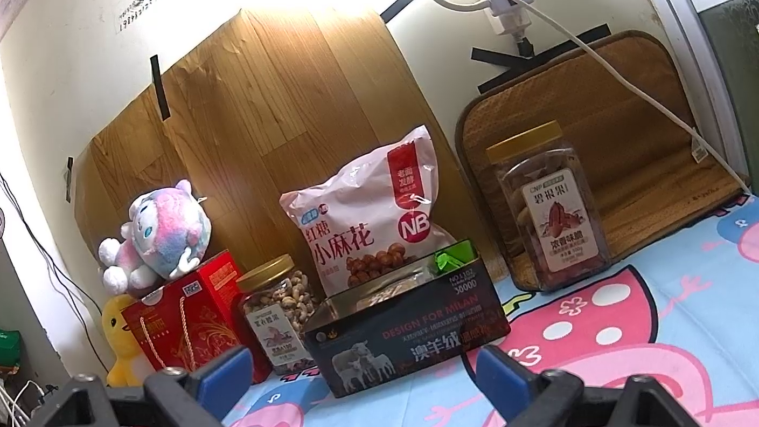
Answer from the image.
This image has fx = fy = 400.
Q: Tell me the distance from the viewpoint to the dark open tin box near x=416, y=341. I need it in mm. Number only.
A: 394
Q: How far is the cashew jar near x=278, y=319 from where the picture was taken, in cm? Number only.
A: 54.3
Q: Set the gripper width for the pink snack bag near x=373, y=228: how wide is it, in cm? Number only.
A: 20.1
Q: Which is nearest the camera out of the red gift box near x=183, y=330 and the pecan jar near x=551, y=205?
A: pecan jar
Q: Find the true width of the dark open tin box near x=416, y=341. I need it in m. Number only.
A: 0.201
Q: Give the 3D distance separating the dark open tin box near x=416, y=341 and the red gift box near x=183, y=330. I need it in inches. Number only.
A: 15.0
